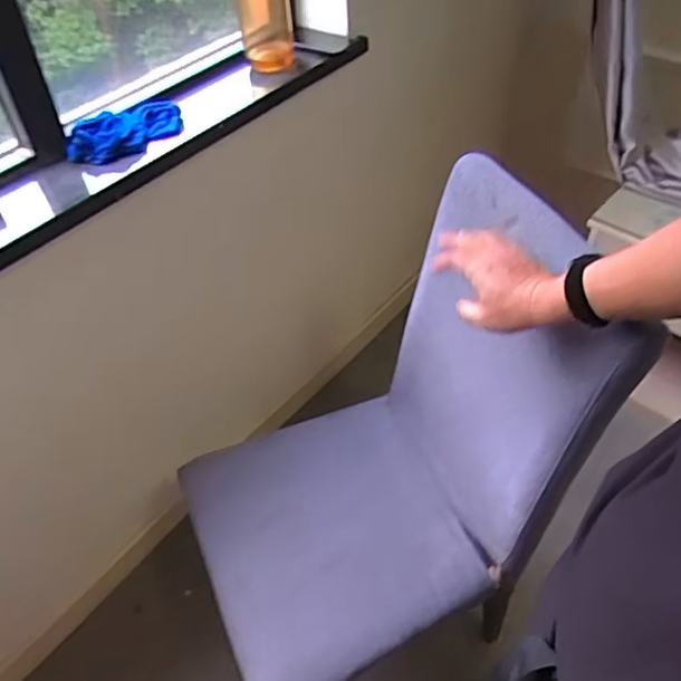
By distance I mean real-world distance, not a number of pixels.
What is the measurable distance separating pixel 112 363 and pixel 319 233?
621 mm

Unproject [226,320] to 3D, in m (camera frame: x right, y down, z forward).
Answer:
(-0.273, -0.047, 1.538)

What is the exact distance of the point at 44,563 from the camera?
1386 millimetres

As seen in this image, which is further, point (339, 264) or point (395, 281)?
point (395, 281)

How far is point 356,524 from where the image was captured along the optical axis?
1104 millimetres

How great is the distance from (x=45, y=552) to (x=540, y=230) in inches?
47.40

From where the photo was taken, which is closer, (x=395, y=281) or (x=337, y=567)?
(x=337, y=567)

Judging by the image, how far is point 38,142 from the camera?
1.041 m

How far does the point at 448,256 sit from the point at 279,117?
24.05 inches

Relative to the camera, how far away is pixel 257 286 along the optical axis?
1553 mm

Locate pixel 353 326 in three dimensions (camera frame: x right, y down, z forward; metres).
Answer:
(0.039, -0.043, 1.974)

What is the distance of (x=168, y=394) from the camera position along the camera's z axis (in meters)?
1.532

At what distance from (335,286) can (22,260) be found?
0.982 m

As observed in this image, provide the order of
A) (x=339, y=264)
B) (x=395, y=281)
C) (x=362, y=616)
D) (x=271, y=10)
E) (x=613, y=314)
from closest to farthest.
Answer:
(x=613, y=314)
(x=362, y=616)
(x=271, y=10)
(x=339, y=264)
(x=395, y=281)

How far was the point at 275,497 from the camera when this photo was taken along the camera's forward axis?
3.763ft

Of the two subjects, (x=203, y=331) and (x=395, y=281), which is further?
(x=395, y=281)

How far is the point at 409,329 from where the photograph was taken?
3.654 feet

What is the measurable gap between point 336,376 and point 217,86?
100.0 centimetres

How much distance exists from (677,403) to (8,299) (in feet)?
4.006

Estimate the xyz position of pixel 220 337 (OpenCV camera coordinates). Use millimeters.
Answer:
(-290, -7, 1558)

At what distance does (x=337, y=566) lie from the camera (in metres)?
1.065

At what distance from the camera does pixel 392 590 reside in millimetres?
1029

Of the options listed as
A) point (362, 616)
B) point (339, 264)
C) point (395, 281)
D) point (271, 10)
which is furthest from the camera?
point (395, 281)
